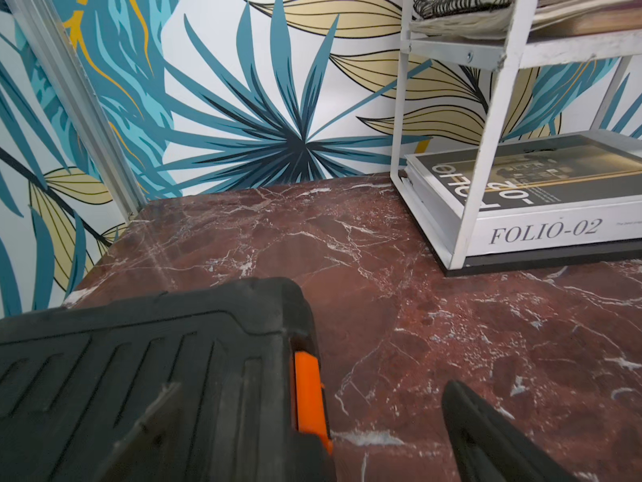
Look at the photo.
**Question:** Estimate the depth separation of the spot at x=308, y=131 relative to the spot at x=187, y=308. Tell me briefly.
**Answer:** About 11.7 inches further away.

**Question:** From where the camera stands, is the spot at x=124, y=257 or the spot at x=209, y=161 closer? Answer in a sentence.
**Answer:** Pretty sure it's the spot at x=124, y=257.

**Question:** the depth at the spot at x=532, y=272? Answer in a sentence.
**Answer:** That's 10.5 inches.

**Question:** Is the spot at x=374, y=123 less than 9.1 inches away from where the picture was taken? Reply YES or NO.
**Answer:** NO

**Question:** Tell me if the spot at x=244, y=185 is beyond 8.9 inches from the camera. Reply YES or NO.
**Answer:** YES

